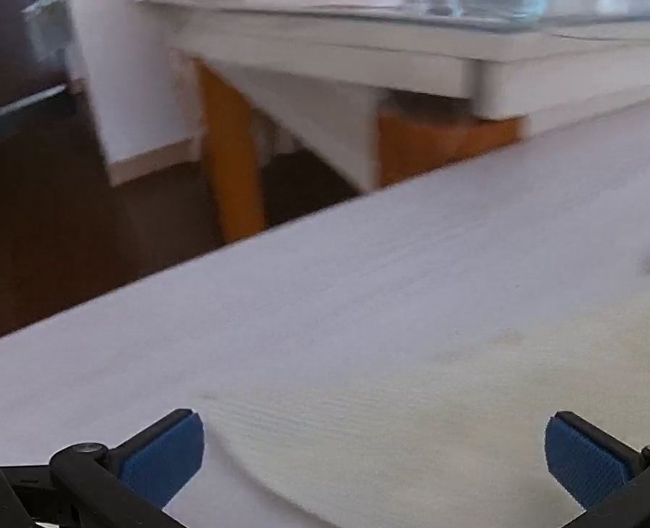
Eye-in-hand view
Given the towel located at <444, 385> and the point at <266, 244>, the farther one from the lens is the point at <266, 244>.
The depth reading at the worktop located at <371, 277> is 0.27 m.
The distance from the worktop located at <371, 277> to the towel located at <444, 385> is 0.08 m.
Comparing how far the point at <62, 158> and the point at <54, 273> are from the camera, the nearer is the point at <54, 273>.
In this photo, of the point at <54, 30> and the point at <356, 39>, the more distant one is the point at <54, 30>.
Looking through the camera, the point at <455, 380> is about 0.21 m away.
